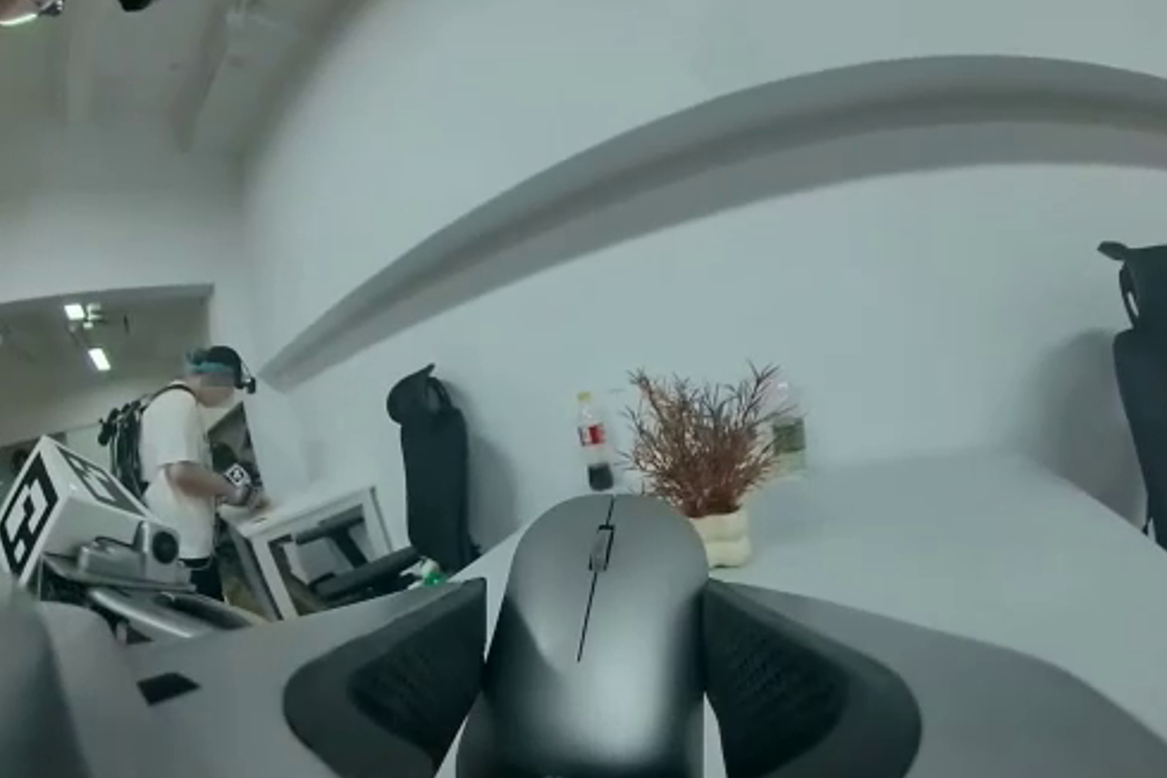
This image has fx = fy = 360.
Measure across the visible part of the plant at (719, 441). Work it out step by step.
True size ≈ 17.7 cm
Edges: (631, 441), (769, 441)
Size in the image = 769 - 631 = 138 px
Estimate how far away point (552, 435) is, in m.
0.98
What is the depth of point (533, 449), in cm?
101.8
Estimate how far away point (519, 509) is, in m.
1.09
